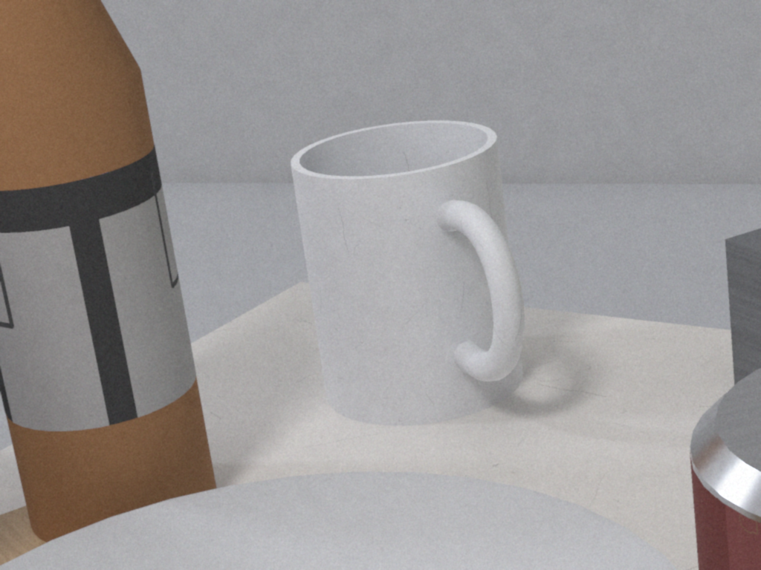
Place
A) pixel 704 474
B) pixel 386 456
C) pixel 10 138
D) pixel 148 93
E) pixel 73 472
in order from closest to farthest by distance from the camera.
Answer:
pixel 704 474 < pixel 10 138 < pixel 73 472 < pixel 386 456 < pixel 148 93

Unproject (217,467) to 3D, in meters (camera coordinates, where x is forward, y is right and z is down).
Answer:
(0.547, -0.054, 0.061)

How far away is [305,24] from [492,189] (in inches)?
124.11

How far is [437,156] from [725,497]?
37.1 centimetres

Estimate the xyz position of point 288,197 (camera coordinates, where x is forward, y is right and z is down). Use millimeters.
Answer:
(3704, -207, -198)

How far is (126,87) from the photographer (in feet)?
1.55

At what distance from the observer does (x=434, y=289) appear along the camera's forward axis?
1.782ft

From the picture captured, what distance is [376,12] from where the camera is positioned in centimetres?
356.5

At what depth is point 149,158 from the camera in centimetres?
48.4

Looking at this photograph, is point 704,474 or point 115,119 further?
point 115,119

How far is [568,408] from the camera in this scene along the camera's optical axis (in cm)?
55.5

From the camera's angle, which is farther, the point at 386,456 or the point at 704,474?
the point at 386,456

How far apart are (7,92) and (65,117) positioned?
1.7cm

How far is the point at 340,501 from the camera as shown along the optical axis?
475 millimetres

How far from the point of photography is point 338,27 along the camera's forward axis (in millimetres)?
3617

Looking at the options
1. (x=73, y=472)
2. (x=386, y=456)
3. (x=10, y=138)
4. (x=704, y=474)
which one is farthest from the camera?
(x=386, y=456)

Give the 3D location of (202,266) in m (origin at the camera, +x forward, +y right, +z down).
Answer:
(3.302, -0.357, -0.037)

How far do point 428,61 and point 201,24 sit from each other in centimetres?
56.5

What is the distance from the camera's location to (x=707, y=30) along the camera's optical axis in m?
3.27

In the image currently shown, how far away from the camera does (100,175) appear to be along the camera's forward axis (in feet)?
1.53

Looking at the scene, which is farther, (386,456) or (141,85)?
(386,456)

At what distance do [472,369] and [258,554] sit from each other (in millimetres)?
113

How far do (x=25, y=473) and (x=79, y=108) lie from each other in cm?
11.9
